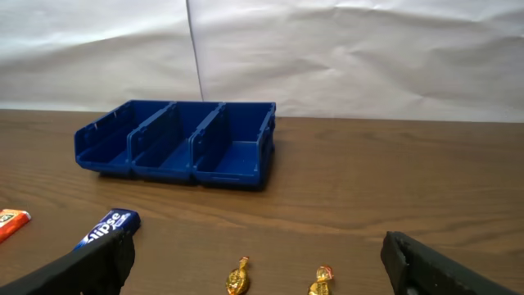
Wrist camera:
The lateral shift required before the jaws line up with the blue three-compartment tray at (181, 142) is 16.1 cm left.
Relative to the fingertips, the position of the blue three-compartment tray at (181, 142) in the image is higher.
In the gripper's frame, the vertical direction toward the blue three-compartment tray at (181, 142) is down.
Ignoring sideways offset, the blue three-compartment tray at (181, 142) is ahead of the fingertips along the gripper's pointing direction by 38.9 cm.
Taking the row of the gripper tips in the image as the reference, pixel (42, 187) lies above it.
